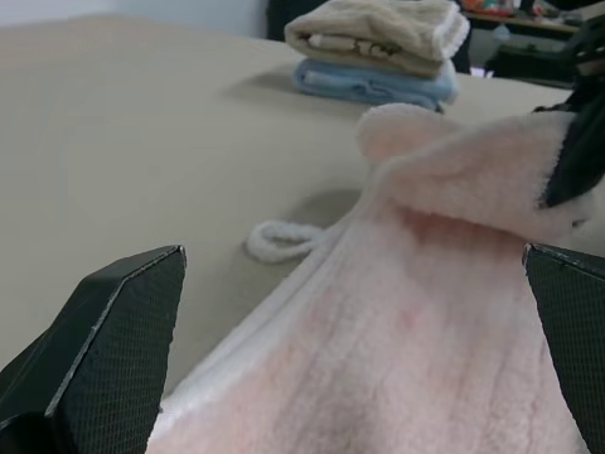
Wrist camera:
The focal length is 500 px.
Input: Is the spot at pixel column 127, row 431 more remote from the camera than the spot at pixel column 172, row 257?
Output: no
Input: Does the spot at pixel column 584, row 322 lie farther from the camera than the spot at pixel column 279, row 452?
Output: no
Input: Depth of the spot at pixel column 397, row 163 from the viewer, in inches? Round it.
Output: 9
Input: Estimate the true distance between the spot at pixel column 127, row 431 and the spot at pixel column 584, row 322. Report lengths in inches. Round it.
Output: 3
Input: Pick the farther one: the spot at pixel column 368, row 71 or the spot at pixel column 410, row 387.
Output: spot at pixel column 368, row 71
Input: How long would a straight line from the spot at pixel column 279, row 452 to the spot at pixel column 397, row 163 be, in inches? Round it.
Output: 6
